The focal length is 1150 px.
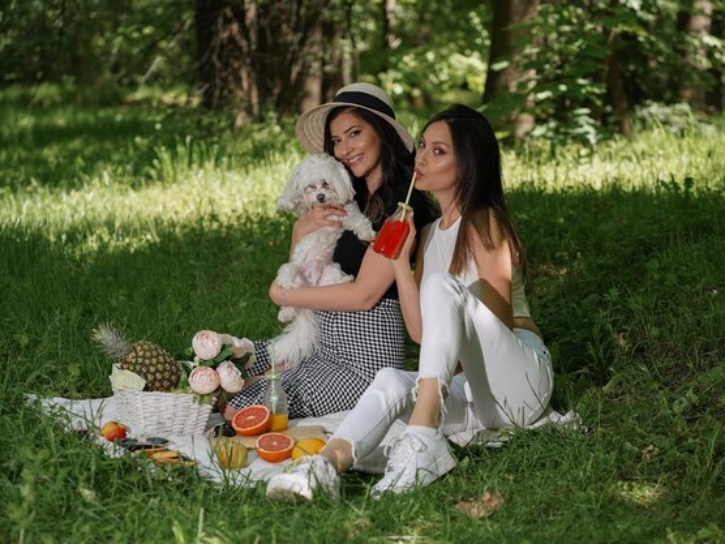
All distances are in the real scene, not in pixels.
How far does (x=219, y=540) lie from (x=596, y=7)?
24.9 ft

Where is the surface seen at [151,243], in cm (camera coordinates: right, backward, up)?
(-139, -756, 19)

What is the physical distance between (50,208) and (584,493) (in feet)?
18.9

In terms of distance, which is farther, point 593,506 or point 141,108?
point 141,108

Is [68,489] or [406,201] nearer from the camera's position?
[68,489]

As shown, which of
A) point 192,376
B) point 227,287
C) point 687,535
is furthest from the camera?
point 227,287

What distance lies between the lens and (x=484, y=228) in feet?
14.7

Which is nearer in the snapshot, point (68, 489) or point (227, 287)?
point (68, 489)

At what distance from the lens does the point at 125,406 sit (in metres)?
4.50

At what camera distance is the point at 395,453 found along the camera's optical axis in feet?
13.2

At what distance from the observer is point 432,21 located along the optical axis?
750 inches

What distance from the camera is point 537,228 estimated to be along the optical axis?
680cm

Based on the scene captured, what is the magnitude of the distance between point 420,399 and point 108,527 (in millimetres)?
1159

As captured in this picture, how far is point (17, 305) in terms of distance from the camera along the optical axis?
6.12 meters

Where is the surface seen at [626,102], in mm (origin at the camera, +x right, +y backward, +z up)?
(2437, -10607, 1564)

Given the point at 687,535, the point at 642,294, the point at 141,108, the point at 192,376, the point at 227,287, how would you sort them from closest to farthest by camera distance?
1. the point at 687,535
2. the point at 192,376
3. the point at 642,294
4. the point at 227,287
5. the point at 141,108

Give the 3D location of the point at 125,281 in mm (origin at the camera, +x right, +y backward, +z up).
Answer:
(-1406, -6830, -54)

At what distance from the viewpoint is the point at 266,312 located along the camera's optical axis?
6.36 metres

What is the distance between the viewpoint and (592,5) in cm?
1000

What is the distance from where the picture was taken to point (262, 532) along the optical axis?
3.55 m

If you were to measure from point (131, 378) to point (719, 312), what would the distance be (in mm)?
2535

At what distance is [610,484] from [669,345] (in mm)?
1246

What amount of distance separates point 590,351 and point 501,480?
130 centimetres
